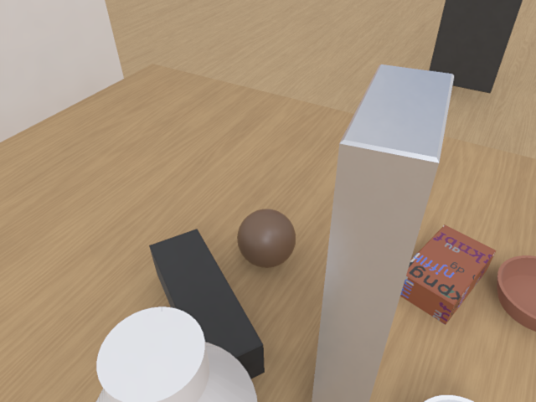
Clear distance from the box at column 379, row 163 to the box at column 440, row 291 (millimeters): 62 mm
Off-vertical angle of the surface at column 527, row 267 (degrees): 18 deg
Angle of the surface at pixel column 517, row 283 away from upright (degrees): 90 deg
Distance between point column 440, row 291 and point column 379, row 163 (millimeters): 198 mm
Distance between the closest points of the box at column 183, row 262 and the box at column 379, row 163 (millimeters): 36 mm
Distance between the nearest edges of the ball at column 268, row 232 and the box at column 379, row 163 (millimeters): 73 mm
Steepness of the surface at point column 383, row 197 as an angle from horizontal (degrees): 90 deg
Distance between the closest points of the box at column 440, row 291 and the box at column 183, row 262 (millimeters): 107 mm
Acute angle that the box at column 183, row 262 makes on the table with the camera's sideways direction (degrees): 63 deg
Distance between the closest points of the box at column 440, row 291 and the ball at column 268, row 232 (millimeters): 73 mm
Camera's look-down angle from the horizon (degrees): 40 deg
